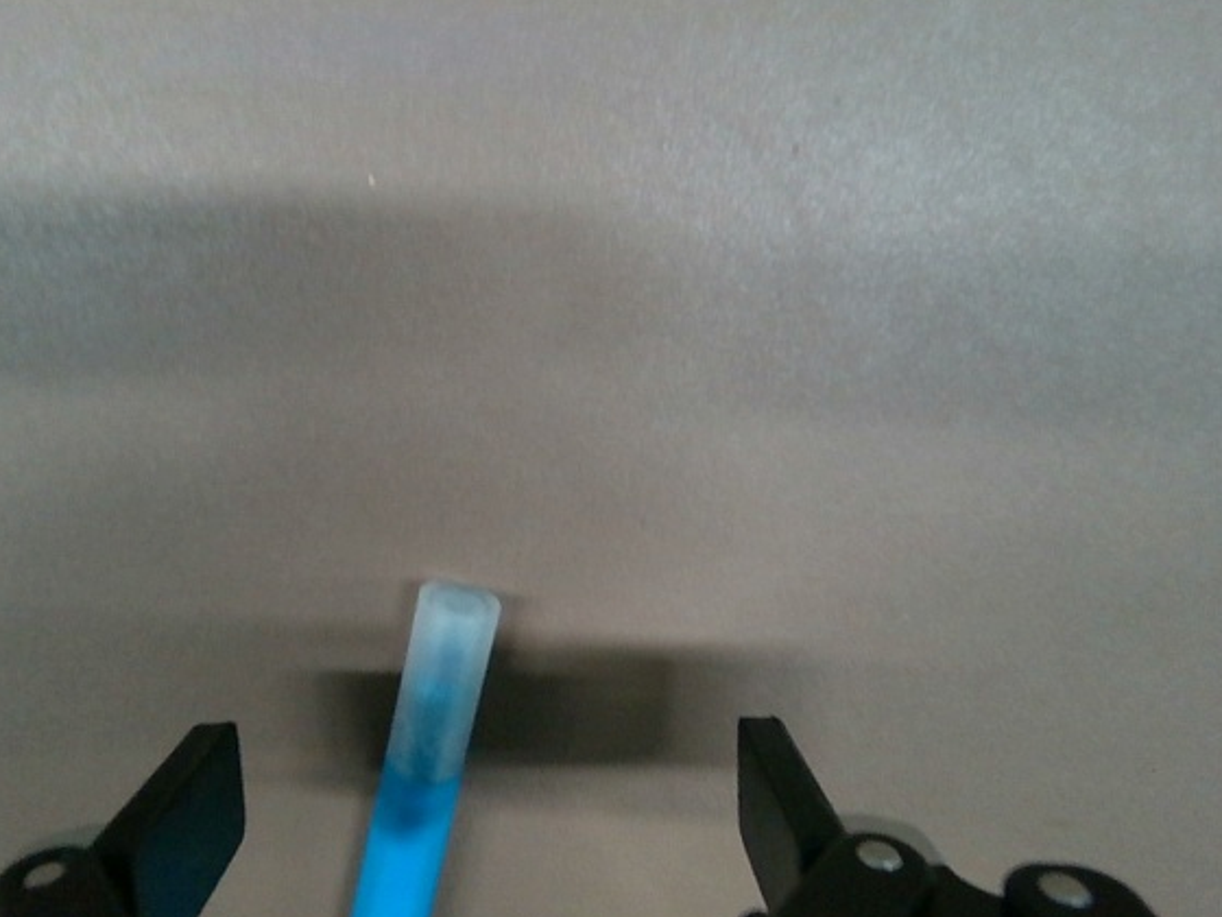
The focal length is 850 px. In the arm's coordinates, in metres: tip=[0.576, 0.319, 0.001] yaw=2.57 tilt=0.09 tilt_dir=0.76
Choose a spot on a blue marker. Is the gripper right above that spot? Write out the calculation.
Blue marker: at (457, 618)
Going straight down, the gripper lands at: (491, 727)
Error right in the image ≈ -0.006 m
Error up in the image ≈ 0.026 m
Image right, in the arm's axes = (cos(yaw), sin(yaw)) = (cos(2.57), sin(2.57)) = (-0.841, 0.541)
Image up, in the arm's axes = (-sin(yaw), cos(yaw)) = (-0.541, -0.841)
Move = error right × image right + error up × image up = -0.006 × (-0.841, 0.541) + 0.026 × (-0.541, -0.841) = (-0.009, -0.025) m
Target = tip + move = (0.576, 0.319) + (-0.009, -0.025) = (0.567, 0.294) m
Distance to move = √((-0.009)² + (-0.025)²) = 0.027 m
Lined up (within 0.02 m)? 0.027 ≥ 0.02, so no
